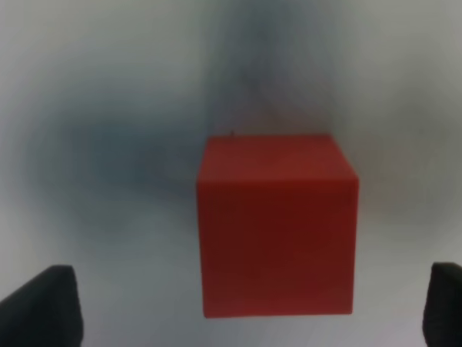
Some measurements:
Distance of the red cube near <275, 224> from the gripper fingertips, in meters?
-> 0.019 meters
